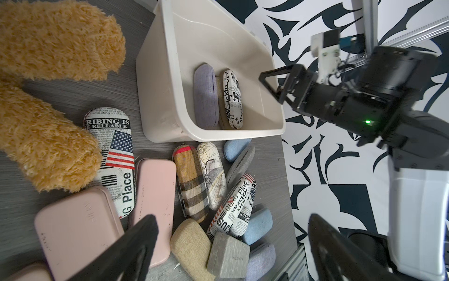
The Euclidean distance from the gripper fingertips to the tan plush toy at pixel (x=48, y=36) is 22.1 centimeters.
